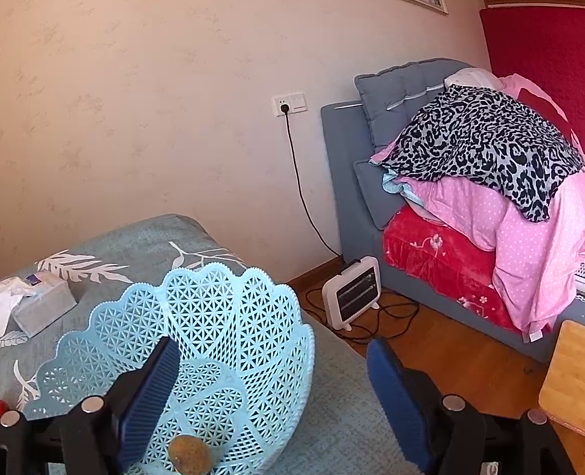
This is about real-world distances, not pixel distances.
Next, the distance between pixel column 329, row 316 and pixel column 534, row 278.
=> about 80.8 cm
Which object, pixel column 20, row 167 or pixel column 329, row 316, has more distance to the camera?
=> pixel column 329, row 316
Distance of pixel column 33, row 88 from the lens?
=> about 72.2 cm
